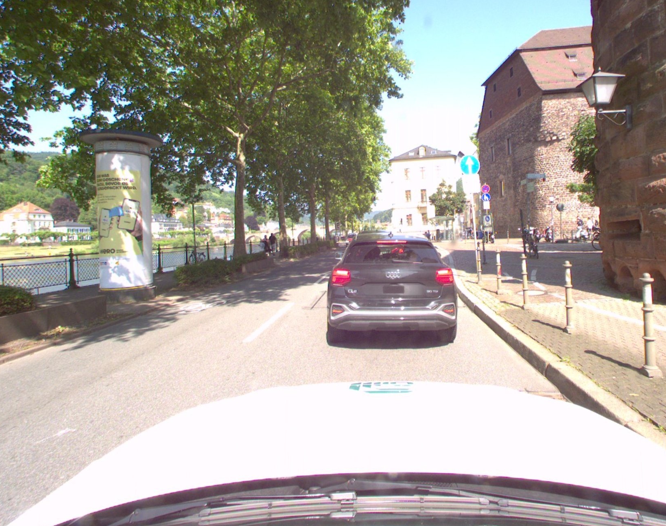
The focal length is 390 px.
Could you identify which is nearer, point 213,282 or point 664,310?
point 664,310

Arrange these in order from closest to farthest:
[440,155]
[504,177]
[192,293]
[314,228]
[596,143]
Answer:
[596,143] → [192,293] → [314,228] → [504,177] → [440,155]

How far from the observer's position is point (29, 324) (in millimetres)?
7241

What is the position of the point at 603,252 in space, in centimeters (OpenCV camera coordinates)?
(552, -20, 746)

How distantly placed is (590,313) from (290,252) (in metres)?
22.9

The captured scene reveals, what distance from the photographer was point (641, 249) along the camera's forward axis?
5909 millimetres

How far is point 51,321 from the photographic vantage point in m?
7.63

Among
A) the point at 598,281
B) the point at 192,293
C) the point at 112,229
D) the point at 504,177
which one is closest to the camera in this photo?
the point at 598,281

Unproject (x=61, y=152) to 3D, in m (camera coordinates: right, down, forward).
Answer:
(-12.81, -5.28, 20.09)

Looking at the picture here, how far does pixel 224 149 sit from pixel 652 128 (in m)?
21.7

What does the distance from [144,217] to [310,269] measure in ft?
25.6

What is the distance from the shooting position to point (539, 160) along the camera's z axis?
36959 millimetres

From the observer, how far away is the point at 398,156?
224 ft

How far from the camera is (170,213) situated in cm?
2308

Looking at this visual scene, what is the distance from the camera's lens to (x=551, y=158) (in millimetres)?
35894

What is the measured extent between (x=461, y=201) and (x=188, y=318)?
38.7 m

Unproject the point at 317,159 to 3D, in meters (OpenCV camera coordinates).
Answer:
(-1.36, -10.64, 40.43)

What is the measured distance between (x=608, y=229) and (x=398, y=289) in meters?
4.98

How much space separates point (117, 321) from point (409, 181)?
206 ft

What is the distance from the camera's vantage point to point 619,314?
5.25 metres

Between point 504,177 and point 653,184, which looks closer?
point 653,184

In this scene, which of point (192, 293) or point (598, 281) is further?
point (192, 293)

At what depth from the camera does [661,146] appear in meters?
5.34
